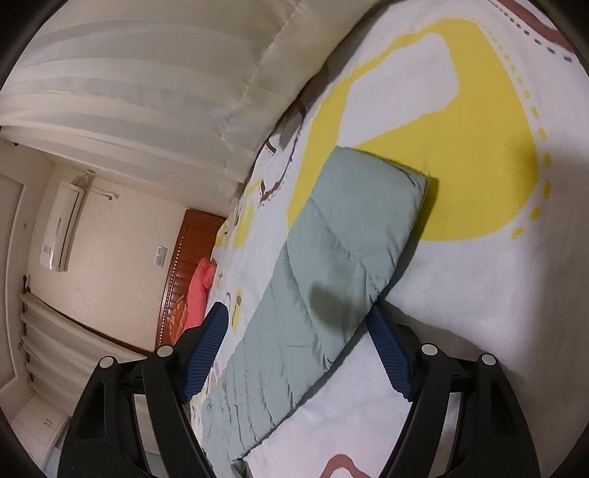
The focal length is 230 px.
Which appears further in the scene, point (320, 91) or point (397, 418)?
point (320, 91)

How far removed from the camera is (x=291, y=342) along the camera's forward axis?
6.00 inches

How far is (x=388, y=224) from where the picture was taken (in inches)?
4.17

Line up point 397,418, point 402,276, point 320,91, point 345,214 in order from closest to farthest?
point 397,418
point 402,276
point 345,214
point 320,91

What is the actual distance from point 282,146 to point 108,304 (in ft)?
6.812

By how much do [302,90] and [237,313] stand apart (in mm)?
409

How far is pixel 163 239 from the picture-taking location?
170.4cm

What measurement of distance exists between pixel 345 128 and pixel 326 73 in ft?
0.505

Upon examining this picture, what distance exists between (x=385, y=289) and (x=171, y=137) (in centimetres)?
65.9

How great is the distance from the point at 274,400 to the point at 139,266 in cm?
197.8

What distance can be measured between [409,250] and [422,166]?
46 mm

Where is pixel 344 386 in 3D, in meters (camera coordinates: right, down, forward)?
(0.027, 0.080, 0.111)

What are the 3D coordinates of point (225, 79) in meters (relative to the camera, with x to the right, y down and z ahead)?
(-0.108, -0.250, 0.256)

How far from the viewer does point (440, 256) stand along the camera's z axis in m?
0.085

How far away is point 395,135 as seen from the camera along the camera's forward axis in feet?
0.405

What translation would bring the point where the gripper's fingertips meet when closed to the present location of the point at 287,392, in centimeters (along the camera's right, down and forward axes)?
(-0.9, 7.2, 1.6)

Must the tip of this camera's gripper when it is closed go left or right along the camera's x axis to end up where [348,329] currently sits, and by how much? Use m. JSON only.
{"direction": "right", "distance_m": 0.025}

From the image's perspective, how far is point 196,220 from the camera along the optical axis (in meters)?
1.761

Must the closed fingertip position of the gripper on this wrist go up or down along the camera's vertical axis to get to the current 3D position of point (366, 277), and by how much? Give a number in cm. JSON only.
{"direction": "up", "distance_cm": 2.1}

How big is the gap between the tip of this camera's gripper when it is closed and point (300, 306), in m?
0.023

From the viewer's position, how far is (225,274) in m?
0.792

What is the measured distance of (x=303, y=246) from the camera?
158 millimetres

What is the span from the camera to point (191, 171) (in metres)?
0.812

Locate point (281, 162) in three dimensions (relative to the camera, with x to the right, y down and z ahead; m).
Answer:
(-0.030, -0.153, 0.387)

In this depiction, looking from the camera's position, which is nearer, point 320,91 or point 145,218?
point 320,91

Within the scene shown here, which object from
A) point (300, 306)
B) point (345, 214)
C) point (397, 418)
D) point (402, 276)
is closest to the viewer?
point (397, 418)

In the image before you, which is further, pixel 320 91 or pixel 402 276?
pixel 320 91
